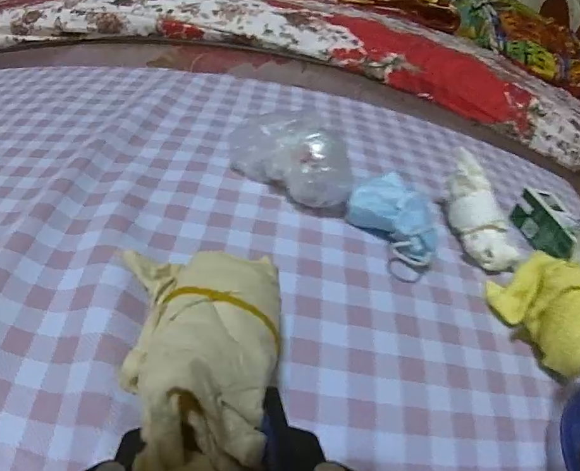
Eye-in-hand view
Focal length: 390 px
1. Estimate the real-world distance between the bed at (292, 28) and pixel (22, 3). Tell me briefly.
approx 0.529 m
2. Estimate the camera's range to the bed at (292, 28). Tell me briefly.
Close to 0.470 m.
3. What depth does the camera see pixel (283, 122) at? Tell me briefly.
Around 0.269 m.
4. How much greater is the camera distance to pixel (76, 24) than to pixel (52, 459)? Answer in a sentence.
It's 0.321 m deeper.
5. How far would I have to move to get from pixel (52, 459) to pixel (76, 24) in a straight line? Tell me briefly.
Looks like 0.550 m.
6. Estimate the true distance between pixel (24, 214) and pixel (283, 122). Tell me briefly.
~0.185 m
